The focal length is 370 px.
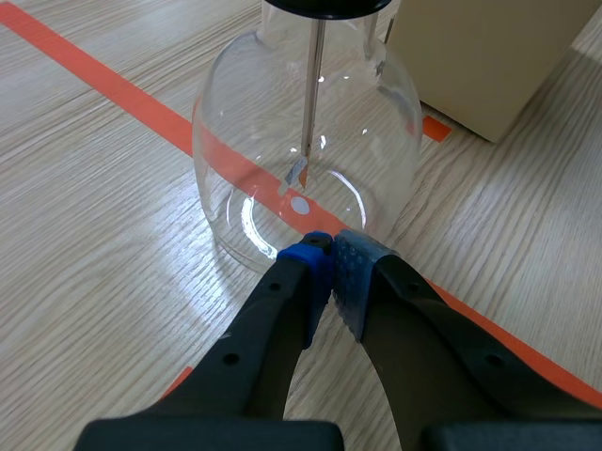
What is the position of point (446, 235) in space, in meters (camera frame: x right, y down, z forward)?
(0.078, 0.001, 0.202)

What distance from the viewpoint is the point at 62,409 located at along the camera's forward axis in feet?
0.46

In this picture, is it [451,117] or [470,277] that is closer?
[470,277]

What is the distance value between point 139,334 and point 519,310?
7.06 inches

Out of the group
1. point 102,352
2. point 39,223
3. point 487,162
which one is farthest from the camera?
point 487,162

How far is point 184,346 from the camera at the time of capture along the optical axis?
0.16 m

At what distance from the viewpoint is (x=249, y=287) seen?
0.18 meters

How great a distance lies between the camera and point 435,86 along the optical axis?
245mm

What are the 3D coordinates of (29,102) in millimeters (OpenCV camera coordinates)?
(-173, -82, 231)

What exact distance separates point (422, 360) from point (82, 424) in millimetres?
134

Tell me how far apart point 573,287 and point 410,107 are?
0.452 ft

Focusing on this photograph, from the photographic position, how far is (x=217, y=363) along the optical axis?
6.5cm

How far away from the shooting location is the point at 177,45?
0.28m

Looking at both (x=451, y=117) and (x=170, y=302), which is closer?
(x=170, y=302)

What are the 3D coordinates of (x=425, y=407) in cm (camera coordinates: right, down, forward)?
(2.5, 3.7, 7.7)

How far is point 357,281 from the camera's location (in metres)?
0.11

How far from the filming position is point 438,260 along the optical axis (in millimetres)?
193

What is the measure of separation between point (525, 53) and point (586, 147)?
0.10m

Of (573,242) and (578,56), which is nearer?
(573,242)

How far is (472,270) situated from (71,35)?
320mm

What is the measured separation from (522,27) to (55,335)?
0.895ft

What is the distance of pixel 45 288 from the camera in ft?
0.55

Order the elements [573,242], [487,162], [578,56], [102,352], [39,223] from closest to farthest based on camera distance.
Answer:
[102,352]
[39,223]
[573,242]
[487,162]
[578,56]
